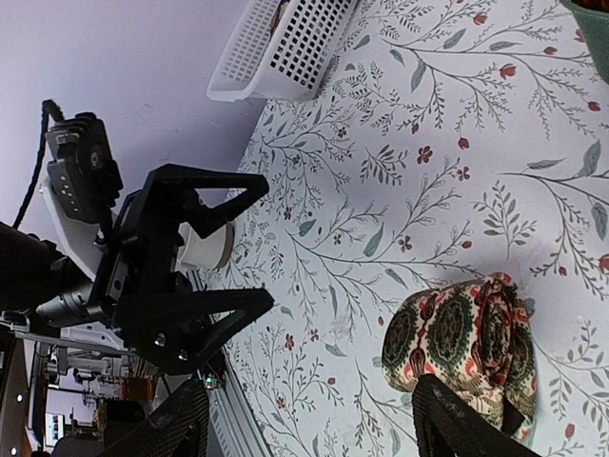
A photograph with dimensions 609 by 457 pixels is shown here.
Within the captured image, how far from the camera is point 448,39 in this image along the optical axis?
0.262 meters

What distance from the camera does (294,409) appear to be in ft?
1.068

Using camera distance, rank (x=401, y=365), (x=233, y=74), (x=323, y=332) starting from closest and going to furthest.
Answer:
(x=401, y=365) < (x=323, y=332) < (x=233, y=74)

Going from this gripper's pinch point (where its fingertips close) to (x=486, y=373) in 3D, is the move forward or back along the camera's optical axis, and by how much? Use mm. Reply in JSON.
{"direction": "forward", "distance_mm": 40}

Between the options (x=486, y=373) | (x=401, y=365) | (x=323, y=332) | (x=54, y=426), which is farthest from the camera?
(x=54, y=426)

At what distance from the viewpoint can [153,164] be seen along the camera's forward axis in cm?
59.4

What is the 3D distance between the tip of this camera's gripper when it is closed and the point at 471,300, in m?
0.104

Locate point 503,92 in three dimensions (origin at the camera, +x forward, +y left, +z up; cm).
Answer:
(20.9, -15.6, 10.5)

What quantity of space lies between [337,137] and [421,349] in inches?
10.86

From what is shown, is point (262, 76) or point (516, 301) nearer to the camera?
point (516, 301)

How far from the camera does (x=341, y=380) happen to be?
28.4 cm

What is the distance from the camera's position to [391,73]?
0.320 m

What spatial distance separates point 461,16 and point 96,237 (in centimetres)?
36.4

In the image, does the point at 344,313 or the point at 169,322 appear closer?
the point at 169,322

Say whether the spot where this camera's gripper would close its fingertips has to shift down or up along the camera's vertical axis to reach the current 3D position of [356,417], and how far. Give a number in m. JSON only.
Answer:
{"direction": "down", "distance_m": 0.120}

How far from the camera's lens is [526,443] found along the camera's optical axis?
0.140 m

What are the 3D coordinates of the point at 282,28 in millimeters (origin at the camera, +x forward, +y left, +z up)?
(337, 28, 236)

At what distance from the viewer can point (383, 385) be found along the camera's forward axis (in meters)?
0.245

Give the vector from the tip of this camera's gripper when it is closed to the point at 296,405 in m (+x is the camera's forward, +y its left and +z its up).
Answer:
(0.231, 0.012, -0.146)

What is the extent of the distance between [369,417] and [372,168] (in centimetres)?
23.4

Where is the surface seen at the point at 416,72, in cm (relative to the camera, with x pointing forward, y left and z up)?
(29.0, -11.1, 15.4)

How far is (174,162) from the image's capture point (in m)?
0.614

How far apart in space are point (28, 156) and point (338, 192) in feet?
1.895

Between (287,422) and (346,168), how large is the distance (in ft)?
0.973

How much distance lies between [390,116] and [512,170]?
0.146 metres

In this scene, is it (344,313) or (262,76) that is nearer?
(344,313)

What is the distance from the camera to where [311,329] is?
335mm
